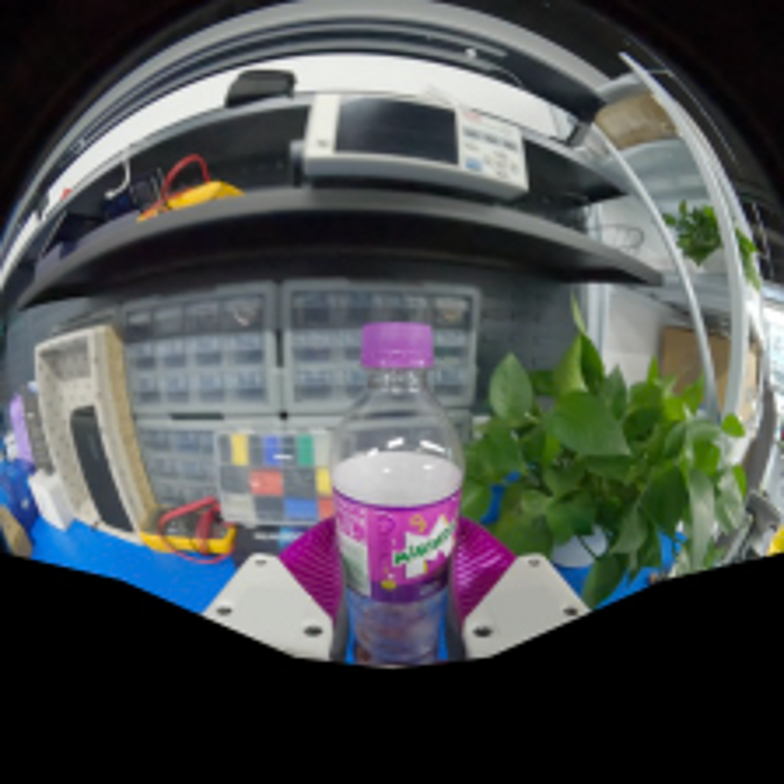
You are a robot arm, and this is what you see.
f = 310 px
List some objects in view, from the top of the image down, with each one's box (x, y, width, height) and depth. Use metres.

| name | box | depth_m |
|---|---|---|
| plastic drawer cabinet | [280, 280, 200, 133] | 0.406 |
| plastic drawer cabinet | [122, 284, 158, 132] | 0.368 |
| plastic drawer cabinet | [287, 410, 185, 42] | 0.463 |
| plastic drawer cabinet | [136, 416, 140, 92] | 0.398 |
| color checker chart | [217, 430, 115, 95] | 0.370 |

